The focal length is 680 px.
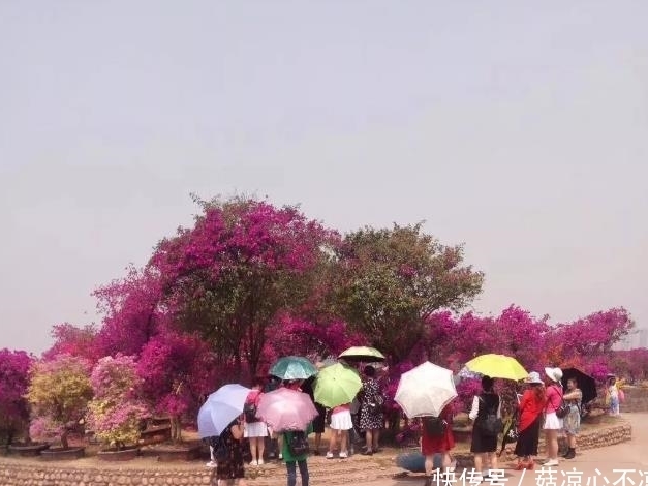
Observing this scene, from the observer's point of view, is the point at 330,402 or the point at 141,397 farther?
the point at 141,397

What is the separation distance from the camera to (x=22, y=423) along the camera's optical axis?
17.8 m

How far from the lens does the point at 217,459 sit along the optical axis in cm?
943

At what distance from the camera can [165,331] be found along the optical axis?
639 inches

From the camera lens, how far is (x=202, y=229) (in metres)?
14.1

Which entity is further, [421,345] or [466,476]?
[421,345]

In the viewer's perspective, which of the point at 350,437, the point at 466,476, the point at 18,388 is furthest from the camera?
the point at 18,388

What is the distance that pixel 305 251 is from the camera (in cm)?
1459

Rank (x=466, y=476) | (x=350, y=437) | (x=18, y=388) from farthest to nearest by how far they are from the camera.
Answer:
1. (x=18, y=388)
2. (x=350, y=437)
3. (x=466, y=476)

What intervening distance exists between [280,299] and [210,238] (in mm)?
2143

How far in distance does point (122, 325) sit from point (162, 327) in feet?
5.75

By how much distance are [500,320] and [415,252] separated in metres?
3.48

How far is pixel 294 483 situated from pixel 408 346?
622 cm

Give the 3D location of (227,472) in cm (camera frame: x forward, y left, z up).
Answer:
(943, 133, -317)

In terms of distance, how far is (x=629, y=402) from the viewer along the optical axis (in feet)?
103

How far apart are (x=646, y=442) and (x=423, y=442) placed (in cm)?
972

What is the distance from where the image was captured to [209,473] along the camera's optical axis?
12.0 meters

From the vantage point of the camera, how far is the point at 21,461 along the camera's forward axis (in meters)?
15.0

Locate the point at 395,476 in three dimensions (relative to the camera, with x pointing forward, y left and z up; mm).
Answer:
(11472, -1201, -3928)

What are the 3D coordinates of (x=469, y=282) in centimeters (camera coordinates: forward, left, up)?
(1440, -308, -84)

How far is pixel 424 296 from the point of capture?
14343 millimetres

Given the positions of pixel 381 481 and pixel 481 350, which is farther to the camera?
pixel 481 350

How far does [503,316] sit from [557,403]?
17.6 feet
